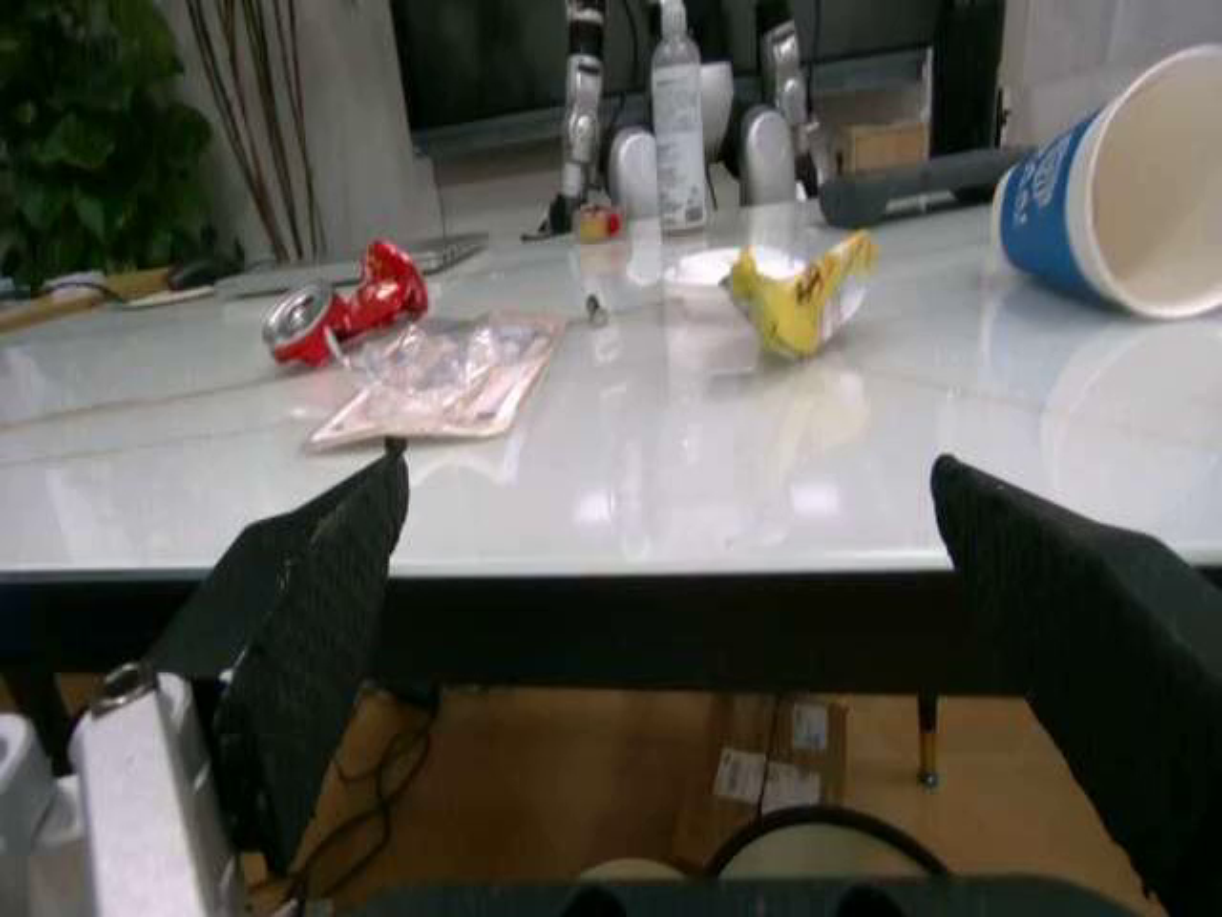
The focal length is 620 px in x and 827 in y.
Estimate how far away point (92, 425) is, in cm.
38.9
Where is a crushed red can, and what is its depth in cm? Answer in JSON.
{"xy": [392, 291], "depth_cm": 47.3}
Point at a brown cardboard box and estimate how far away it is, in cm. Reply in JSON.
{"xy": [722, 801], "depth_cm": 86.2}
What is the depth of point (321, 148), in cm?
262.3
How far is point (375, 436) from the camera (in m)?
0.287
